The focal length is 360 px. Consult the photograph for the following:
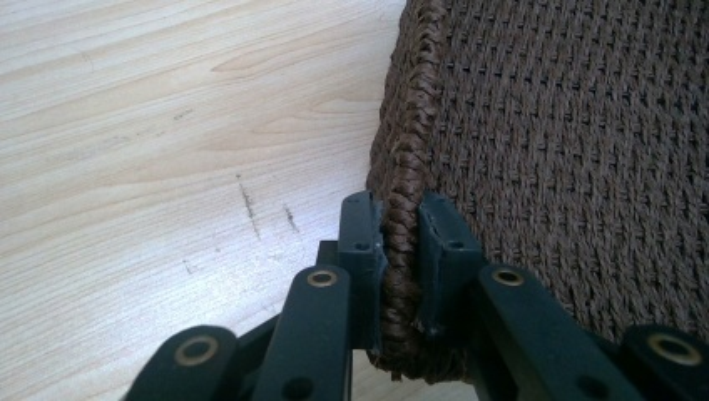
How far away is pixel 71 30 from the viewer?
249mm

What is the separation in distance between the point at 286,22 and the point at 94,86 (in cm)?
13.6

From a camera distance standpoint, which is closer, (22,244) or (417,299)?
(417,299)

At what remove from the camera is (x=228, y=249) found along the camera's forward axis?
209mm

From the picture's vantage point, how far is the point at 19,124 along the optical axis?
225 millimetres

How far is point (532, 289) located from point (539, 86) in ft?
0.658

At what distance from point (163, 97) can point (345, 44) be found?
130 millimetres

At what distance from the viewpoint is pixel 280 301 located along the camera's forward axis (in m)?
0.201

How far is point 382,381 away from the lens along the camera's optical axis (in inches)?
7.60

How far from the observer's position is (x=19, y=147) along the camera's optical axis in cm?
22.1

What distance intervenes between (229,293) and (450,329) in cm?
15.0

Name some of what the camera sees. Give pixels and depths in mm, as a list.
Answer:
- desk (166, 151): 226 mm

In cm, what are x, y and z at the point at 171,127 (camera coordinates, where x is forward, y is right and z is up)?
(23.1, -11.7, 4.7)

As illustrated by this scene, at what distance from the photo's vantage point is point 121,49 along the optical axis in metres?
0.247

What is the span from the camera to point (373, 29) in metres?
0.267

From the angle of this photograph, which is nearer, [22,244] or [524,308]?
[524,308]

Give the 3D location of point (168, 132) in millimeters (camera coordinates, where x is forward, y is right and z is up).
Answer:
(230, -119, 43)

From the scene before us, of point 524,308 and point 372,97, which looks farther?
point 372,97
